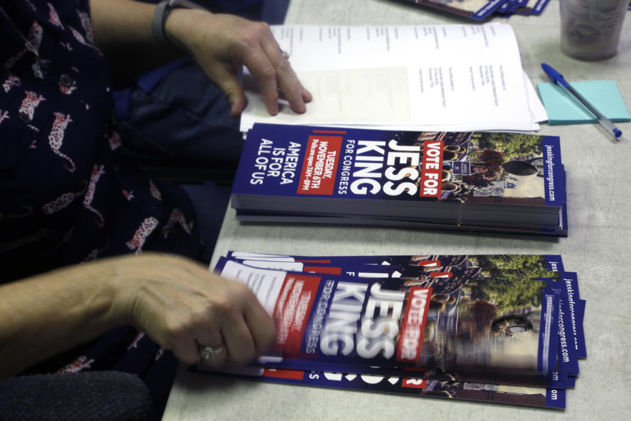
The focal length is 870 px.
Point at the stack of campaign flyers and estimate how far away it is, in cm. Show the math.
Position in the image: (419, 325)
Edge pixels: (214, 270), (582, 335)
Size in pixels = √((582 − 214)² + (335 − 270)²) = 374 px
Physical size ≈ 30.4 cm
Depth = focal length × physical size / size in pixels = 870 × 30.4 / 374 = 70.7 cm
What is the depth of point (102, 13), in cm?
102.5
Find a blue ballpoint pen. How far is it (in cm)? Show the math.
Position in the image: (581, 100)
Edge pixels: (541, 63), (620, 136)
Size in pixels = √((620 − 541)² + (136 − 63)²) = 108 px
Physical size ≈ 11.2 cm
Depth = focal length × physical size / size in pixels = 870 × 11.2 / 108 = 90.2 cm
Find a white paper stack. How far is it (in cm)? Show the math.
Position in the image: (406, 78)
Edge pixels: (248, 83), (530, 83)
Size in pixels = 530 − 248 = 282 px
Physical size ≈ 30.3 cm
Depth = focal length × physical size / size in pixels = 870 × 30.3 / 282 = 93.5 cm
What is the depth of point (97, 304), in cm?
74.4
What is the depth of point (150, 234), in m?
0.946
